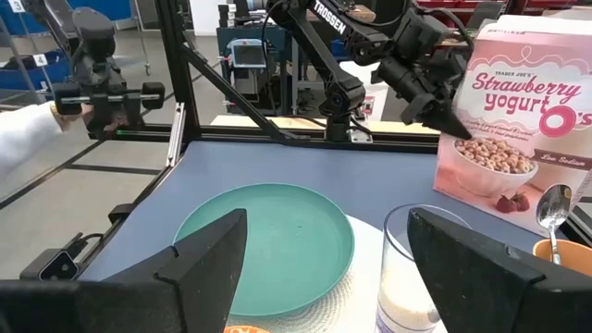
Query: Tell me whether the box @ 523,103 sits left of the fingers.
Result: no
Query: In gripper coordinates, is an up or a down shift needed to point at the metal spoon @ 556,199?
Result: down
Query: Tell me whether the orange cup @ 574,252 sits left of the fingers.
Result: no
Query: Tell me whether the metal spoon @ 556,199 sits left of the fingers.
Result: no
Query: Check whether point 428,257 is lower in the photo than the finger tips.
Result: yes
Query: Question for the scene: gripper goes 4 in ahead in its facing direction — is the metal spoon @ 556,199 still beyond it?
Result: yes
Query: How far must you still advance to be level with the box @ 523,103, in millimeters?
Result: 322
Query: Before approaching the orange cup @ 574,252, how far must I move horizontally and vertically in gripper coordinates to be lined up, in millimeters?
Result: 285 to the right; 140 down
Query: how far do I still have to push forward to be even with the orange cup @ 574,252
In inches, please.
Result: 6.4
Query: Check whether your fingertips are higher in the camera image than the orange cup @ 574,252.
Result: yes
